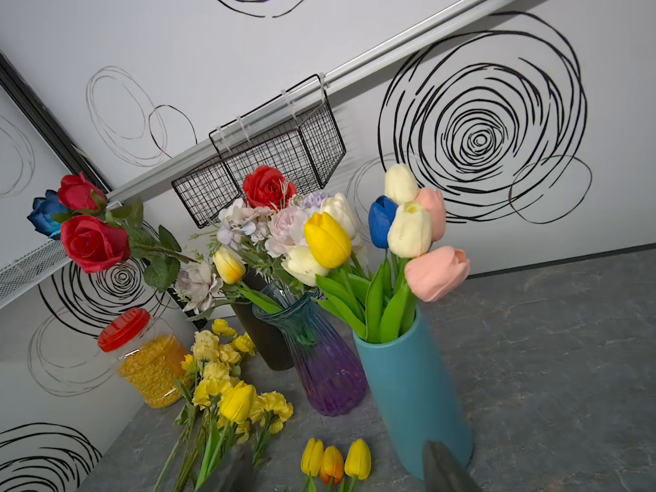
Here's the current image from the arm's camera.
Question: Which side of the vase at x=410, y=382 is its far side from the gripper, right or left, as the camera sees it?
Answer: right

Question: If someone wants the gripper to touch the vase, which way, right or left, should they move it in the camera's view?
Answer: right

